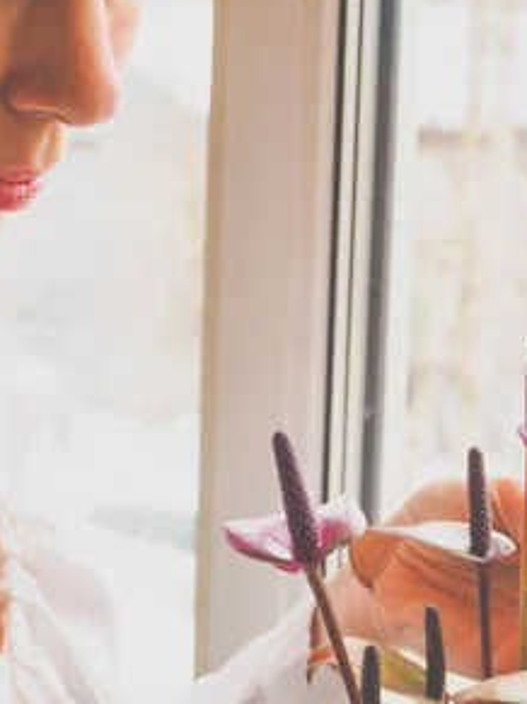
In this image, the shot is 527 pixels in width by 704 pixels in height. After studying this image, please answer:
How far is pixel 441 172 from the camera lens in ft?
3.14

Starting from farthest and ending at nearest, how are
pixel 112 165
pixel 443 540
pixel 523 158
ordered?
1. pixel 112 165
2. pixel 523 158
3. pixel 443 540

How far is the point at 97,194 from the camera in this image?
3.91 feet

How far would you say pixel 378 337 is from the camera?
3.27 feet

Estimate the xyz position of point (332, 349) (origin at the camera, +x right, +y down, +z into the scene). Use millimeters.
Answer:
(41, -1, 1003)

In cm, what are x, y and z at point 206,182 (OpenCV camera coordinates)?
(-4, -11, 106)

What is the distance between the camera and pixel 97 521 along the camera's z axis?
1242 mm

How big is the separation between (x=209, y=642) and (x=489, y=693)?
0.59 m

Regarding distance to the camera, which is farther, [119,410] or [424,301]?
[119,410]

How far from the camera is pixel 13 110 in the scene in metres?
0.65

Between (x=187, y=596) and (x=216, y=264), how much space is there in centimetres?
27

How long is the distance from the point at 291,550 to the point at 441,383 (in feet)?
1.49

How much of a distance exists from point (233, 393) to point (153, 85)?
237 mm

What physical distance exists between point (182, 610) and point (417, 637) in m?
0.46

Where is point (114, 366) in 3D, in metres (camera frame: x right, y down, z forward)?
(-0.11, 0.01, 1.20)

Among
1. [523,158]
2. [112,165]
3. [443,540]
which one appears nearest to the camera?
[443,540]

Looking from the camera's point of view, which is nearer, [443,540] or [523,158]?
[443,540]

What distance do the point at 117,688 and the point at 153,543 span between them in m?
0.34

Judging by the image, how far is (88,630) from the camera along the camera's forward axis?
891mm

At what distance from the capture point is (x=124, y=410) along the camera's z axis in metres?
1.20

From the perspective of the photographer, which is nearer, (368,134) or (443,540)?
(443,540)

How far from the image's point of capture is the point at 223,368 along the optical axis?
1032 mm

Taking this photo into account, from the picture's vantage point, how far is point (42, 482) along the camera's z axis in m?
1.23
